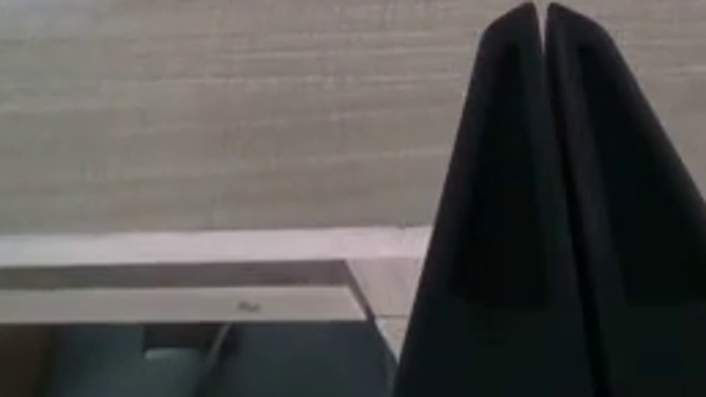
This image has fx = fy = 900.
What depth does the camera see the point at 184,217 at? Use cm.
The camera is 35.5 cm from the point at 184,217.
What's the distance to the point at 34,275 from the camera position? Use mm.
Around 430 mm.
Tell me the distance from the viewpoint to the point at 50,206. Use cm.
Roughly 36.6 cm from the viewpoint.
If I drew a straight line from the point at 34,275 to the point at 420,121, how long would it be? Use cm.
Looks like 19.5 cm.
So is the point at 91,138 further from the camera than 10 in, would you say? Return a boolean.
True
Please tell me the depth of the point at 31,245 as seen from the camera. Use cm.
I'd say 37.0 cm.
